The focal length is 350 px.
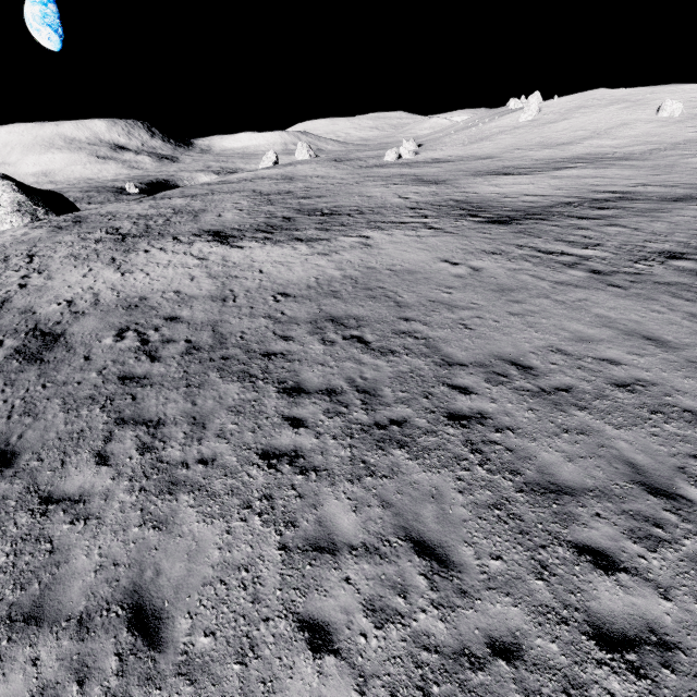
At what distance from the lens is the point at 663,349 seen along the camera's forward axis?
9.39 meters

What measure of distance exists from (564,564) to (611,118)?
80507 mm

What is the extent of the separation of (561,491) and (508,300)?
27.1ft

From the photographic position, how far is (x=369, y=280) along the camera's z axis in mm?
15578

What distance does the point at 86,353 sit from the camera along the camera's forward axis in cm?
1162

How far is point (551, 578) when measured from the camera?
4.86 meters

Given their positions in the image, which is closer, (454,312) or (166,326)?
(454,312)

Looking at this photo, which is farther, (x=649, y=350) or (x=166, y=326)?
(x=166, y=326)

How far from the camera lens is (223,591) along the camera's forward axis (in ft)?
16.5

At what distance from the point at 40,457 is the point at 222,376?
420 centimetres

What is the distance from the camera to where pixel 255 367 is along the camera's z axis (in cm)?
1010

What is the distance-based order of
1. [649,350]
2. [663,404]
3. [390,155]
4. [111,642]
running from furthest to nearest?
[390,155]
[649,350]
[663,404]
[111,642]

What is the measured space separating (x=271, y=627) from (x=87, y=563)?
327cm

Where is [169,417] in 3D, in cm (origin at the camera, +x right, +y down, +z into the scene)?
(-435, 168, 846)

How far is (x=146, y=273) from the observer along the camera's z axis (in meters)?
19.0

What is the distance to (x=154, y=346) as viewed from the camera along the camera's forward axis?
38.3ft

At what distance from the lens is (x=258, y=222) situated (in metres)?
29.5

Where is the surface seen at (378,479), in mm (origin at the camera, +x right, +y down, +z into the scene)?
(557, 2442, 6484)

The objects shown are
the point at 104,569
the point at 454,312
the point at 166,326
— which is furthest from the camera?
the point at 166,326

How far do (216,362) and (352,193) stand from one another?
35.7 metres

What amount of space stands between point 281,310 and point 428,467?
8.77 m

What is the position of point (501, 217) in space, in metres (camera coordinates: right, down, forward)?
(10.74, -9.21, 24.45)
